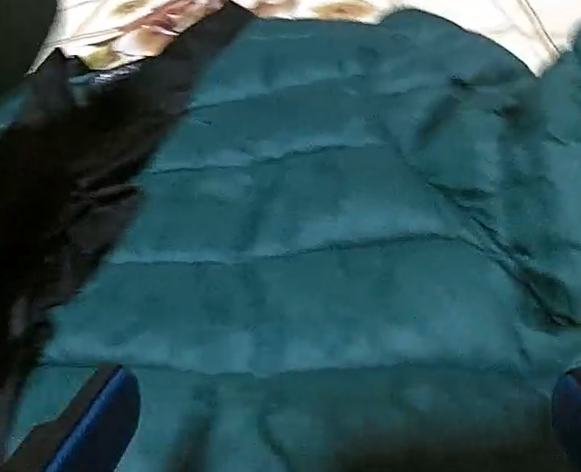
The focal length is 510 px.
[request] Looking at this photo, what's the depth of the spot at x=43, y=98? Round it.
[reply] 29 cm
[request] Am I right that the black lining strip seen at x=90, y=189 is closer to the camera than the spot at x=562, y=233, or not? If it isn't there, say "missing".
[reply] No
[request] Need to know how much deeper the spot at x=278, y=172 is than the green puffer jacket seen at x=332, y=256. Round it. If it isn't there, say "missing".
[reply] 4 cm
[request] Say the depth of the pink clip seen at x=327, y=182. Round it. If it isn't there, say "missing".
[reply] missing
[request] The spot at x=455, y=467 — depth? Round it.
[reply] 13 cm
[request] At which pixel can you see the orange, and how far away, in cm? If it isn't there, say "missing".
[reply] missing
